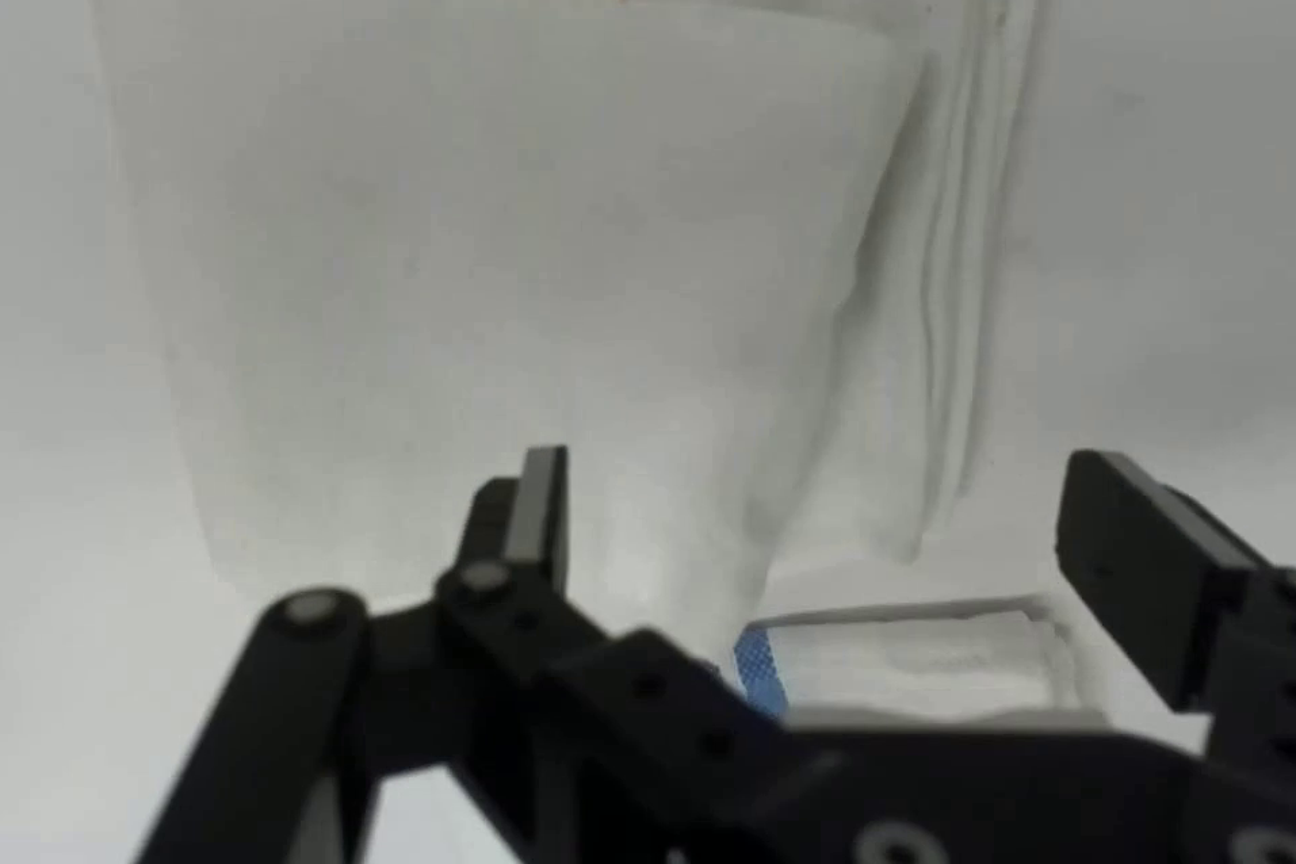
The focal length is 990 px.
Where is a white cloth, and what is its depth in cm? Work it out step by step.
Pixel: (501, 191)
Opposite edges: (143, 255), (828, 344)
Size in pixels = √((828 − 143)² + (344 − 255)²) = 691 px
Actual size ≈ 16.1 cm
Distance = focal length × actual size / size in pixels = 990 × 16.1 / 691 = 23.1 cm
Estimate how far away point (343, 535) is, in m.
0.271
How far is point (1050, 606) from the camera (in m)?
0.257
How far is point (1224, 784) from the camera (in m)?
0.079
